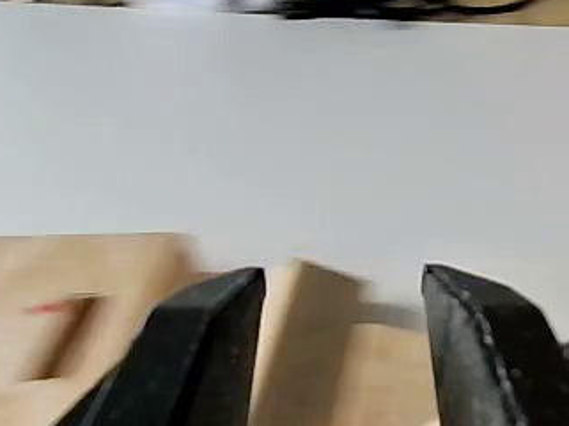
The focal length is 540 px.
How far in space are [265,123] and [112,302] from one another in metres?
0.17

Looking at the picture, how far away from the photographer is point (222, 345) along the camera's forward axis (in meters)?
0.07

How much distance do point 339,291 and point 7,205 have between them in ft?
0.63

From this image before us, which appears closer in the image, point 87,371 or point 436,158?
point 87,371

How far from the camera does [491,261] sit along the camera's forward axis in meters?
0.23

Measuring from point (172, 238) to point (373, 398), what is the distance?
10.5 centimetres

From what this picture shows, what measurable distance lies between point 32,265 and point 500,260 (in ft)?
0.65

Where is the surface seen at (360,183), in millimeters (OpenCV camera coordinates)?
(40, -15, 282)

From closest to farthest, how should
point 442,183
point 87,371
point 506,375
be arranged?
point 506,375 → point 87,371 → point 442,183

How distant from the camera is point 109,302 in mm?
208

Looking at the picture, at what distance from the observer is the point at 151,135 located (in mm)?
340

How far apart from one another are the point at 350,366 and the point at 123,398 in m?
0.14

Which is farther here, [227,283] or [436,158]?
[436,158]

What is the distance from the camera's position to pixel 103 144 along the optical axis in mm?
339

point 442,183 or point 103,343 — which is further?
point 442,183

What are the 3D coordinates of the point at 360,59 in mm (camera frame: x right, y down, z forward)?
(54, -108, 383)

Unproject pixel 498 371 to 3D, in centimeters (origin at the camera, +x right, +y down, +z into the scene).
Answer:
(2.5, 1.8, 5.9)

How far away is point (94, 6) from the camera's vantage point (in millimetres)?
531

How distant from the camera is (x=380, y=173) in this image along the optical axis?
286mm

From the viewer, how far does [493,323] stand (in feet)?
0.22

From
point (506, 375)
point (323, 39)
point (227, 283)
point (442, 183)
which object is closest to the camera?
point (506, 375)

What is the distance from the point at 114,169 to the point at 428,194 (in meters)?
0.18

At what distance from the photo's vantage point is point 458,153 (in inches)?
11.47
